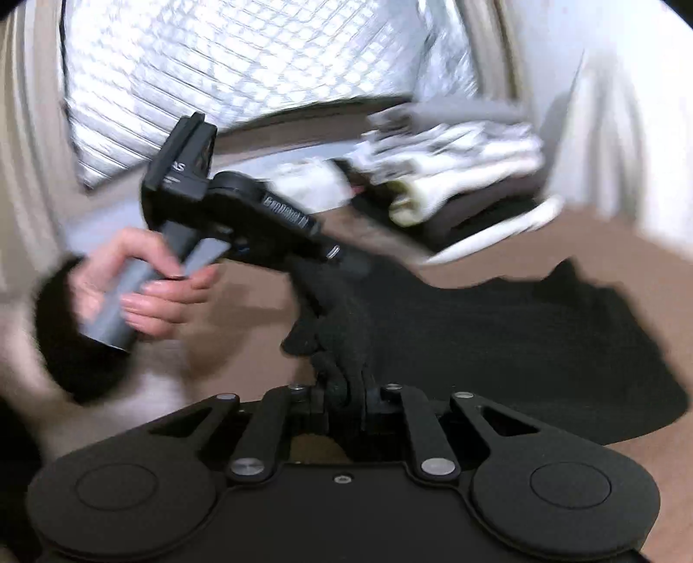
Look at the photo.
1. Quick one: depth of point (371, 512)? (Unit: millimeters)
46
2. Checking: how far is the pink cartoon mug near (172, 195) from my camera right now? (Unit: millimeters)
not in the image
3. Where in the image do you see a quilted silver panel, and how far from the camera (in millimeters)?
(243, 69), 767 mm
